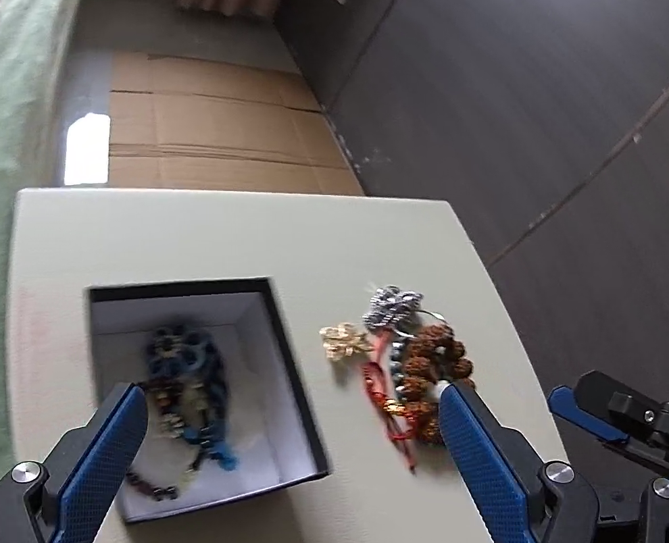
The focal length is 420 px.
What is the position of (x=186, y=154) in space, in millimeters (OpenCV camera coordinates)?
(-360, -290, 952)

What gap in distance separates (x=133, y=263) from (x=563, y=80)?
2.580ft

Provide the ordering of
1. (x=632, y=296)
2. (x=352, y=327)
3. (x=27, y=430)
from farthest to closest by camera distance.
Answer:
(x=632, y=296) > (x=352, y=327) > (x=27, y=430)

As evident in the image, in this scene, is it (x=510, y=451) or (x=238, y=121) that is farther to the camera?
(x=238, y=121)

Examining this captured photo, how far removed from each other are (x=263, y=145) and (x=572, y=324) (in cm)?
88.1

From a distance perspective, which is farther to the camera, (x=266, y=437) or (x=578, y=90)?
(x=578, y=90)

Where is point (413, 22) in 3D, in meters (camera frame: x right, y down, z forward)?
(0.226, -0.656, 0.949)

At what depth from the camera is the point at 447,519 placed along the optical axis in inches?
10.33

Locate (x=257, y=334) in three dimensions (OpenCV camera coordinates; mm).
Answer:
(-46, 38, 243)

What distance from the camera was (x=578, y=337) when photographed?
670 millimetres

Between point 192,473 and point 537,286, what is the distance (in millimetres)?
726

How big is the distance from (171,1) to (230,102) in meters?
0.73

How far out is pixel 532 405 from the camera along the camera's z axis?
1.196ft

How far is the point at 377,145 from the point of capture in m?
1.12

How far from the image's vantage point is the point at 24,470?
6.1 cm

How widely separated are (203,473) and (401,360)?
17.2 centimetres

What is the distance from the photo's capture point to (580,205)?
25.87 inches

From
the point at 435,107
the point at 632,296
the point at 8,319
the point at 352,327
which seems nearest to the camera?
the point at 8,319

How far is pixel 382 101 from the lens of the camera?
108.4cm

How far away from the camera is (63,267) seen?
23.1 centimetres

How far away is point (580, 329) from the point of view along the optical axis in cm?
66.6

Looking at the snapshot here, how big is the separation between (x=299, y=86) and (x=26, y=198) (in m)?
1.28

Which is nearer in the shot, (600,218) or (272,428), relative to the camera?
(272,428)
